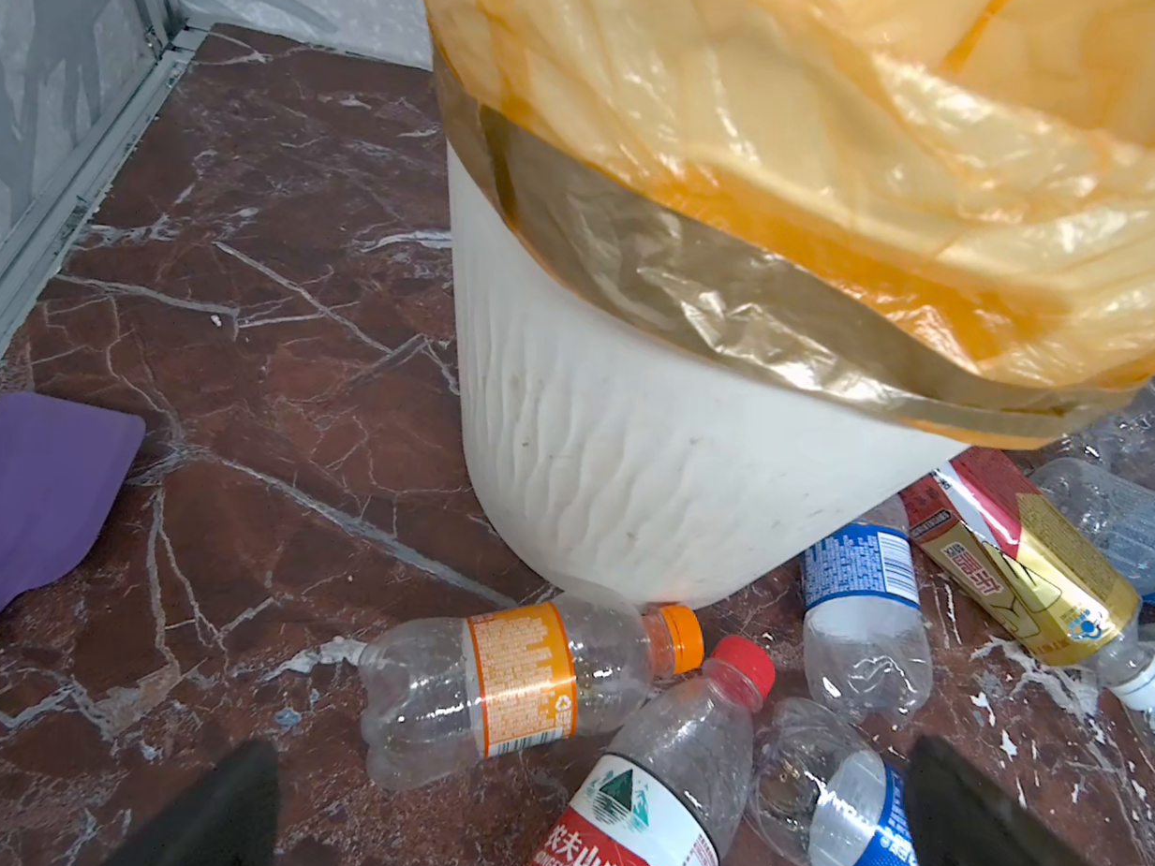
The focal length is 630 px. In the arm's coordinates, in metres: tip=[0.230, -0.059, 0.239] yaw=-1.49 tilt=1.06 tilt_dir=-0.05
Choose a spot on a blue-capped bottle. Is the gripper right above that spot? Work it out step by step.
Blue-capped bottle: at (865, 620)
Going straight down, the gripper lands at: (472, 834)
Error right in the image: about 0.189 m
Error up in the image: about 0.085 m
Image right, in the arm's axes = (cos(yaw), sin(yaw)) = (cos(-1.49), sin(-1.49)) = (0.081, -0.997)
Image up, in the arm's axes = (-sin(yaw), cos(yaw)) = (0.997, 0.081)
Move = error right * image right + error up * image up = 0.189 * (0.081, -0.997) + 0.085 * (0.997, 0.081) = (0.100, -0.182) m
Goal = tip + move = (0.230, -0.059) + (0.100, -0.182) = (0.330, -0.241) m
Length of the move = sqrt(0.100^2 + (-0.182)^2) = 0.208 m
Lined up (within 0.02 m)? 0.208 >= 0.02, so no
